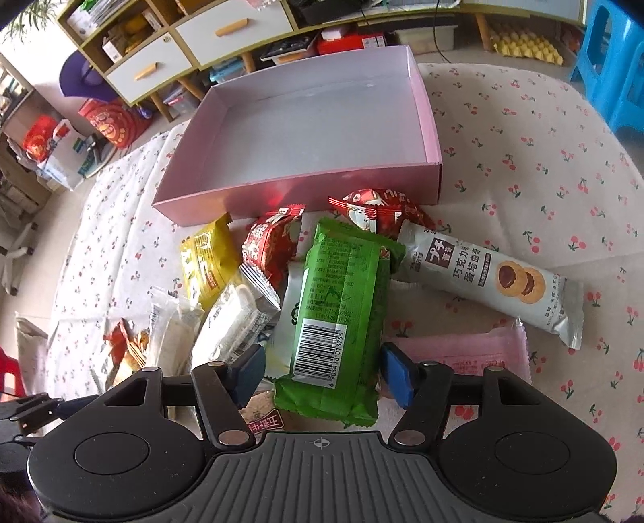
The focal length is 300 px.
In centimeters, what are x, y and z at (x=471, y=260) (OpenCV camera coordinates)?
(8.9, -1.0, 16.5)

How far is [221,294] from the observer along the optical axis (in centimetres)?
20.3

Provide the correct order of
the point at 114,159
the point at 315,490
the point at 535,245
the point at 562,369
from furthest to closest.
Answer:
the point at 114,159 > the point at 535,245 > the point at 562,369 > the point at 315,490

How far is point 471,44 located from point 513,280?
112.6cm

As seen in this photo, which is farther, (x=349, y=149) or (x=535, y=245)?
(x=349, y=149)

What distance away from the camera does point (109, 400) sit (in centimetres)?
6.2

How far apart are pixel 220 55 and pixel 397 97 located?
0.888m

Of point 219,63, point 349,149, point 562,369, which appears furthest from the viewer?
point 219,63

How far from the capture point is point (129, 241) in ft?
1.020

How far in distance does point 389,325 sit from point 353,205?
81 millimetres

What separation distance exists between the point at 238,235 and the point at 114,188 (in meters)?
0.314

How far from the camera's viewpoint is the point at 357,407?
118 mm

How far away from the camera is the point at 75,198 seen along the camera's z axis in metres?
1.258

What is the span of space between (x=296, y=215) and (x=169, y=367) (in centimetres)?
14.5

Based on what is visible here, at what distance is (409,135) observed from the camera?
248 mm

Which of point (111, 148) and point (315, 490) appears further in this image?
point (111, 148)

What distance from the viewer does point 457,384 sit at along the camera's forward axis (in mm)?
80

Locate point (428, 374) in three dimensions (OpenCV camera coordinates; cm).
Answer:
(3.2, 3.0, 8.4)

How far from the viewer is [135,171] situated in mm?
379

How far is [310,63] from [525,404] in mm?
360

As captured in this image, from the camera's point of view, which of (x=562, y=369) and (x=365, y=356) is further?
(x=562, y=369)

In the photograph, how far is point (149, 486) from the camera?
0.037 metres

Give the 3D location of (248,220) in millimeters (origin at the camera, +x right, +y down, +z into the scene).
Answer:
(-66, -51, 259)
